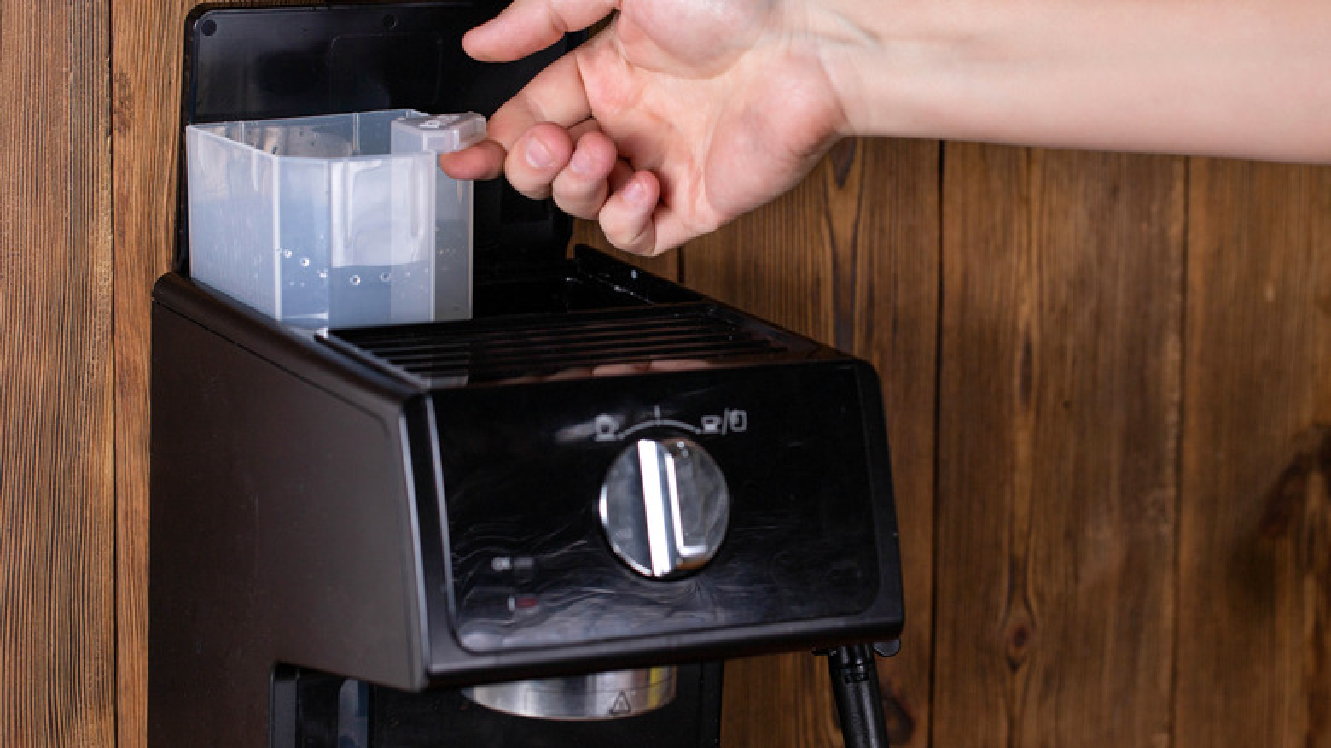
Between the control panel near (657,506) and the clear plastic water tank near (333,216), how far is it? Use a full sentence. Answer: The distance separating the clear plastic water tank near (333,216) and the control panel near (657,506) is roughly 18.8 cm.
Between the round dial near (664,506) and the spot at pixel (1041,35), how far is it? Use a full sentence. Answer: The distance separating the spot at pixel (1041,35) and the round dial near (664,506) is roughly 26.9 cm.
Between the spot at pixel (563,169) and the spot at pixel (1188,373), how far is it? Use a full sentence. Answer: The distance separating the spot at pixel (1188,373) and the spot at pixel (563,169) is roughly 50.7 cm.
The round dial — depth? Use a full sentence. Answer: The distance between the lens and the round dial is 85.4 cm.
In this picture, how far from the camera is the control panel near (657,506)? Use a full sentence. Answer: The camera sees the control panel near (657,506) at a depth of 85.3 cm.
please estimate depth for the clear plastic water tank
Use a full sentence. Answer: From where the picture was taken, the clear plastic water tank is about 92.8 cm away.
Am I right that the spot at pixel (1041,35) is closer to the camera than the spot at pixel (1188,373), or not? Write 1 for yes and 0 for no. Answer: 1
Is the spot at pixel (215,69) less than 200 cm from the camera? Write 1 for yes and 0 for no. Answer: 1
